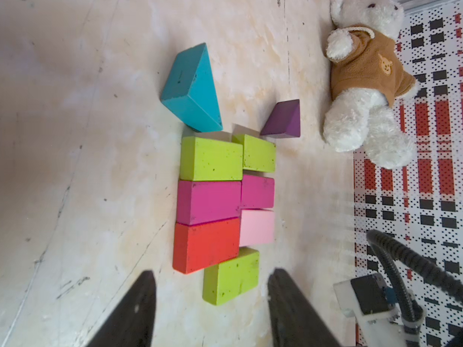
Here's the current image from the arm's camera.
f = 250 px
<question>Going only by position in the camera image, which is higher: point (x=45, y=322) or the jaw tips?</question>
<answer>In the camera image, the jaw tips appear higher than point (x=45, y=322).</answer>
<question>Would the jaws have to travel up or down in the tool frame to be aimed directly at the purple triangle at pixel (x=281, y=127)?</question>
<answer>Move down.</answer>
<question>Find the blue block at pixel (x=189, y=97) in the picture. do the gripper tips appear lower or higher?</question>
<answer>In the picture, the gripper tips appear lower than the blue block at pixel (x=189, y=97).</answer>
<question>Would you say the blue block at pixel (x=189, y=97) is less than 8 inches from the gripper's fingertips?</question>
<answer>yes</answer>
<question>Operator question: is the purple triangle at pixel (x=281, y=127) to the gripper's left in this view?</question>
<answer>no</answer>
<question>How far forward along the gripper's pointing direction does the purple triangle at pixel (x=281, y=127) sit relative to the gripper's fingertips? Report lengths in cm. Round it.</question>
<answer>Around 18 centimeters to go.</answer>
